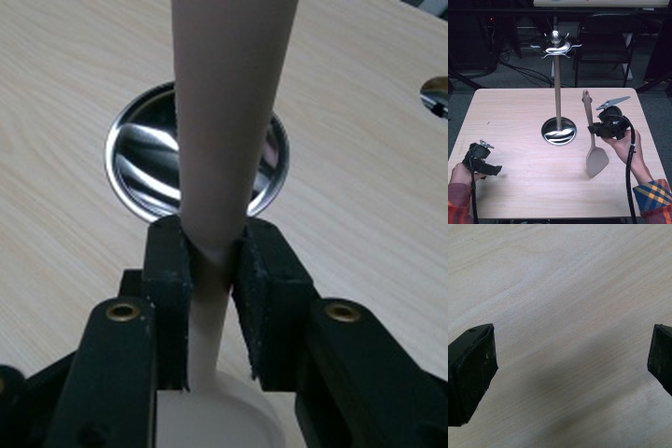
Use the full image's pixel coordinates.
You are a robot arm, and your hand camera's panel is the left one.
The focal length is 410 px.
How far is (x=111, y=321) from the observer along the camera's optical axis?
6.7cm

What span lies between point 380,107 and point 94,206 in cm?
25.1

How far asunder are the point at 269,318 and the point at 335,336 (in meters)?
0.014

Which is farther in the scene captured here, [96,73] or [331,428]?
[96,73]

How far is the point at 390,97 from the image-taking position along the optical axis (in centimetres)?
36.3

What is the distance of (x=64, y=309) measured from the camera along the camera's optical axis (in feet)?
0.877

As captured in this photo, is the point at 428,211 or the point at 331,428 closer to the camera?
the point at 331,428

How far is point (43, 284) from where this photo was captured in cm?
27.3

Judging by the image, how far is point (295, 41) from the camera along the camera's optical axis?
38.7 cm

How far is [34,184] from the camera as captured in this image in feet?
1.007

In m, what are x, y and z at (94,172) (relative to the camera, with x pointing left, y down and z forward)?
(0.104, -0.041, 0.315)

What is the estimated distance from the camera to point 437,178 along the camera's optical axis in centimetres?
33.2

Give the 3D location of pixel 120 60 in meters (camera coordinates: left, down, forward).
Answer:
(0.096, -0.152, 0.366)

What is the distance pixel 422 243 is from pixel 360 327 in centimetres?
26.4

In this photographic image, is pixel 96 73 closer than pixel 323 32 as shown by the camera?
Yes

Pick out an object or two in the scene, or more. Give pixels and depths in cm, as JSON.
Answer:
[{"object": "spatula", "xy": [228, 112], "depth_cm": 6.3}]

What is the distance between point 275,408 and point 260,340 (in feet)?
0.639

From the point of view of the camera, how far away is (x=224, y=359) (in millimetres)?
262
